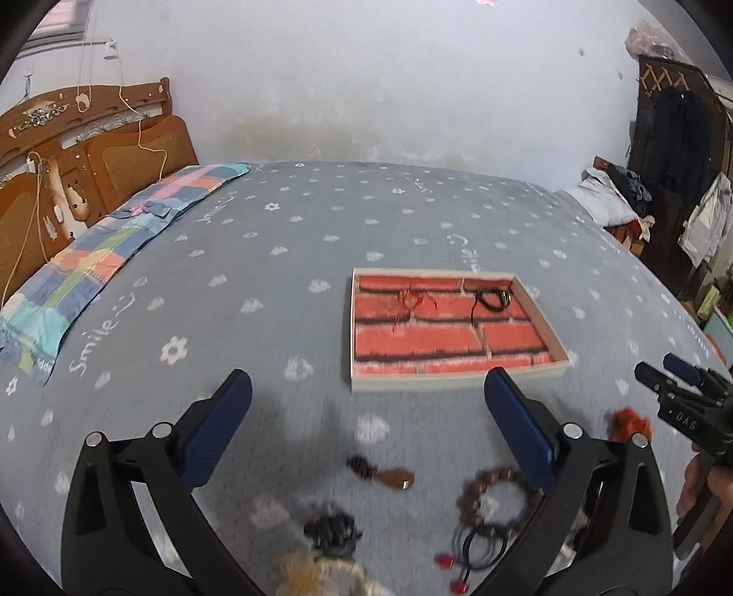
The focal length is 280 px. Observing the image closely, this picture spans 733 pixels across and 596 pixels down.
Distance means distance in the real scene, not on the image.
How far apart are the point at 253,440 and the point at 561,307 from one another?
59.5cm

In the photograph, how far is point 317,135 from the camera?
131.7 cm

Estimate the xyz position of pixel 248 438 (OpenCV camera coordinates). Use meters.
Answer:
(-0.134, 0.165, 0.271)

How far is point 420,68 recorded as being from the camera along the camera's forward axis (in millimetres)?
1089

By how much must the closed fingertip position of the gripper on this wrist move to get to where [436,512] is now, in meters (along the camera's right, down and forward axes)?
(0.070, 0.184, 0.082)

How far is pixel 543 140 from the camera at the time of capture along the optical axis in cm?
127.9

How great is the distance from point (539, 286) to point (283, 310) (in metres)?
0.533

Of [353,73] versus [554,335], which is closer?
[554,335]

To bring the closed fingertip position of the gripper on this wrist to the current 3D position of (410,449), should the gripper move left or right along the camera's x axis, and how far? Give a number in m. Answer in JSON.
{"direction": "right", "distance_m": 0.049}

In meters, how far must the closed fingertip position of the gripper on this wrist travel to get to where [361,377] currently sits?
0.204

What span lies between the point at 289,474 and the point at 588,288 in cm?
74.6

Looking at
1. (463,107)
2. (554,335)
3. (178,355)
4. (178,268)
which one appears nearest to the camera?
(178,355)

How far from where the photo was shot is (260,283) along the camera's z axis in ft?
1.688

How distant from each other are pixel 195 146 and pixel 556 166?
86.96 inches

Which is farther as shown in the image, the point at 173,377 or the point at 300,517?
the point at 173,377

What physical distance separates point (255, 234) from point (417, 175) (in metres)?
0.862

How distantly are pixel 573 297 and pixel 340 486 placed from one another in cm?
60.3

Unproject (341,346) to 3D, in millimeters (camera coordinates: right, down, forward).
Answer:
(-36, 78, 404)

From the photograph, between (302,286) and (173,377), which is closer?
(173,377)

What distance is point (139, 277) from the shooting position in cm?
50.2

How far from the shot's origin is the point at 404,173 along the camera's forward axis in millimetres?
1257

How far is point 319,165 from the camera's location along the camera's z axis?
1304 mm

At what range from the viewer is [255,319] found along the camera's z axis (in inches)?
17.09

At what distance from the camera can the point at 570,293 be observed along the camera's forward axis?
1.748ft

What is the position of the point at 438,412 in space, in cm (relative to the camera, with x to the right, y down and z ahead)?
(8.8, 14.6, 31.7)

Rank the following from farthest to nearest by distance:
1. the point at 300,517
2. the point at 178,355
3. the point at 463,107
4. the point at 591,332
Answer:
the point at 463,107 > the point at 591,332 > the point at 178,355 > the point at 300,517

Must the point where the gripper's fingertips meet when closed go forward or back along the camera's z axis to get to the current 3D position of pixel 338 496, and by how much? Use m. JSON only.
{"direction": "forward", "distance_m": 0.098}
